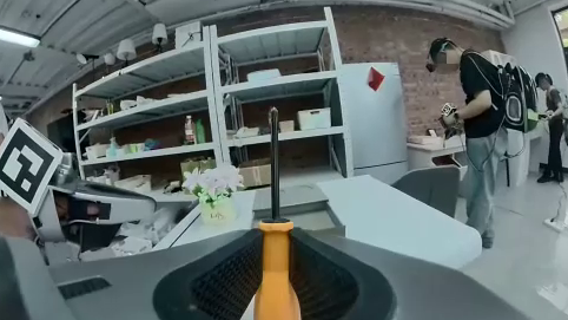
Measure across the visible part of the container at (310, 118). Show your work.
True size ≈ 24.0 cm
Edges: (298, 120), (330, 117)
Apparent size = √((330 − 298)² + (120 − 117)²) = 32 px
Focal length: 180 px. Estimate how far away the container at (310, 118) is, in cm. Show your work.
Depth = focal length × true size / apparent size = 180 × 24.0 / 32 = 135.0 cm
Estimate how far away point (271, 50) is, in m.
1.66
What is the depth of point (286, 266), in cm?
9.9
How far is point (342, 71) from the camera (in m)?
1.23
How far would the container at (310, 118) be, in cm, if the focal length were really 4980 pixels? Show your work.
Depth = focal length × true size / apparent size = 4980 × 24.0 / 32 = 3735.0 cm
